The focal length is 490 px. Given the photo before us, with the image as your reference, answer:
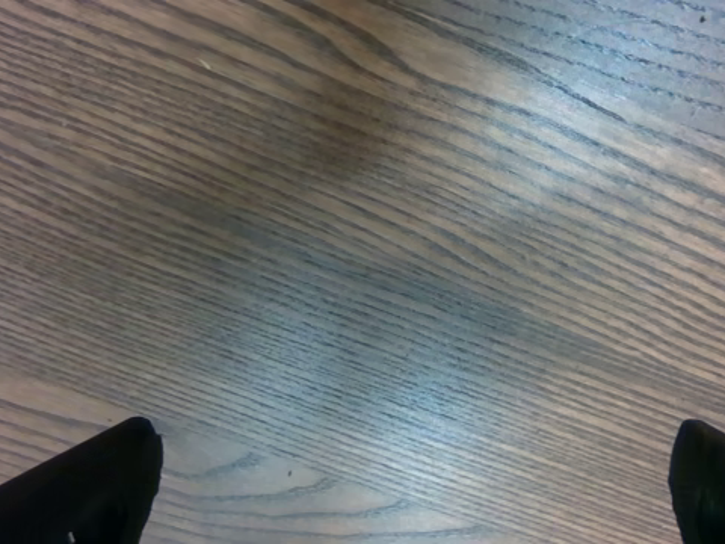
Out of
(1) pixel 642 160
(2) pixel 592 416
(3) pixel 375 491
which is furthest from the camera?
(3) pixel 375 491

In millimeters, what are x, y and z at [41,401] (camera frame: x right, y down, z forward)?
(-121, 49, 197)

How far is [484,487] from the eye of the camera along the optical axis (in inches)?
7.29

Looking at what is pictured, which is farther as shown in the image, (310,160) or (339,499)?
(339,499)

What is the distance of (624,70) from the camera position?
131 millimetres

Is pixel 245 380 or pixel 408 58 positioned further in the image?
pixel 245 380

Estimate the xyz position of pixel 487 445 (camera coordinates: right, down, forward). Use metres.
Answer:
(0.046, 0.064, 0.179)

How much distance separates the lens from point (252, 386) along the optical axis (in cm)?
18.2

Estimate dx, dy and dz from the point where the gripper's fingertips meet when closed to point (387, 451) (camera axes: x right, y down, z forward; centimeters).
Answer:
(0.1, 3.4, 9.0)

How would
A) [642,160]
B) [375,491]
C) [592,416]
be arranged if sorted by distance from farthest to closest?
[375,491], [592,416], [642,160]

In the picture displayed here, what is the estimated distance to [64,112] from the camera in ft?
0.516

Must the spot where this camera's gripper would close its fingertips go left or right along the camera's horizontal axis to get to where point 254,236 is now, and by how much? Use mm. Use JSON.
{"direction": "left", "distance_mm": 43}

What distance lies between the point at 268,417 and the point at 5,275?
4.04 inches

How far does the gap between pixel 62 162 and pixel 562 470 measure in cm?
20.2

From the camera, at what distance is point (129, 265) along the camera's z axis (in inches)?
6.77

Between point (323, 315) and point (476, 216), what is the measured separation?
61 millimetres

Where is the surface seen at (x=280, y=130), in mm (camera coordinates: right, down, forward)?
(-24, -42, 150)

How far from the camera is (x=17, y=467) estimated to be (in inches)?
8.30

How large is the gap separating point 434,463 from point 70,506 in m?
0.134

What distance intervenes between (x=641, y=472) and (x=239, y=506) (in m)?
0.159

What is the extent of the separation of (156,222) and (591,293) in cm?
14.3

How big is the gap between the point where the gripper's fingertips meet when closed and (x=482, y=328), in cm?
7.7

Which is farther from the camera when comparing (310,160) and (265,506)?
(265,506)

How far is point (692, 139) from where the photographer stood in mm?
134

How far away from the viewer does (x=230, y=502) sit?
0.203m

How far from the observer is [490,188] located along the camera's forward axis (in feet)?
0.483

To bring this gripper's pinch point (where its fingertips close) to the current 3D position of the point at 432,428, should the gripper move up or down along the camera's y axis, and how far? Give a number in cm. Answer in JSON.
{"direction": "down", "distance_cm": 2.4}
